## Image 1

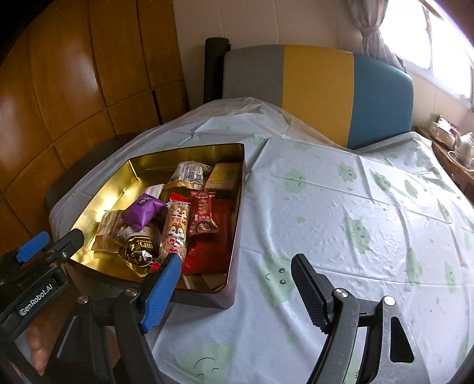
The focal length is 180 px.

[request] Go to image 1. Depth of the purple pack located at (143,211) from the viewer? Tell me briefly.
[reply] Depth: 8.9 inches.
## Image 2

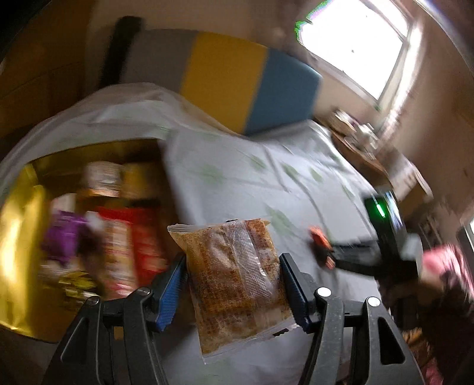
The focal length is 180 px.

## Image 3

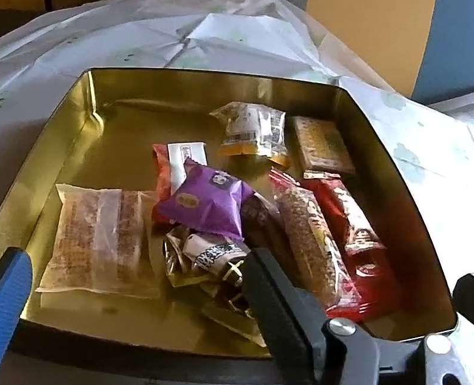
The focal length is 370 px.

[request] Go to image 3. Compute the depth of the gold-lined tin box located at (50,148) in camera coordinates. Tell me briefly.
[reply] About 9.9 inches from the camera.
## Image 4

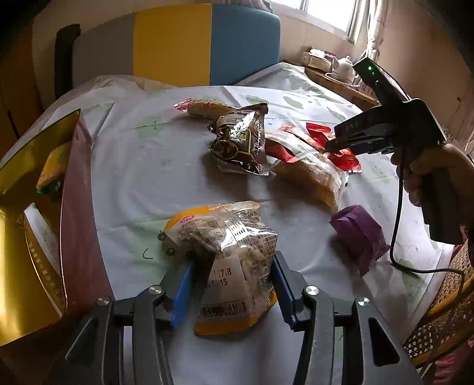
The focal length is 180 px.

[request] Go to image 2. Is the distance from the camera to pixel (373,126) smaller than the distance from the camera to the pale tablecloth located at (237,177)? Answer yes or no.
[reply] no
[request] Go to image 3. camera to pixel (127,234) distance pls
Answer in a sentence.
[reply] Pixel (127,234) sits about 8.7 inches away.
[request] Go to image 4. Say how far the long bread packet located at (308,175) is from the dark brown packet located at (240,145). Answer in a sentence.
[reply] My estimate is 2.9 inches.
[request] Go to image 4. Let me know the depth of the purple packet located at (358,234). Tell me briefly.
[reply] About 4.9 inches.
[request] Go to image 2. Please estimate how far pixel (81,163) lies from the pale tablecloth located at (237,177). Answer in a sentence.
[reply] It's about 11.7 inches.
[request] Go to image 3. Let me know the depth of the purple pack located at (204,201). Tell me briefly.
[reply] 8.8 inches or so.
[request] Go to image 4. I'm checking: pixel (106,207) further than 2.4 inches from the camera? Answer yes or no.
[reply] yes
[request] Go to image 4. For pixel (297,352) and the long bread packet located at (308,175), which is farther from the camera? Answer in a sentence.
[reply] The more distant is the long bread packet located at (308,175).
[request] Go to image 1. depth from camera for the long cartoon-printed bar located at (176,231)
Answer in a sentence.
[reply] The camera is 7.9 inches from the long cartoon-printed bar located at (176,231).
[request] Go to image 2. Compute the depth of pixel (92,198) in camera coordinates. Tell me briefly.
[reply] Around 8.3 inches.
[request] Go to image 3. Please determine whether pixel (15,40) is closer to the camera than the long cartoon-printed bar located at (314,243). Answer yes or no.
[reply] no
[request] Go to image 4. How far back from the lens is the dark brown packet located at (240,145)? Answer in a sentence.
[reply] The dark brown packet located at (240,145) sits about 6.6 inches away.
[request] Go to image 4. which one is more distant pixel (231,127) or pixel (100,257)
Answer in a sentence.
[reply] Pixel (231,127) is further away.
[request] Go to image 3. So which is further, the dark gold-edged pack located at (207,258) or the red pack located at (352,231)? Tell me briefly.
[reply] Farther: the red pack
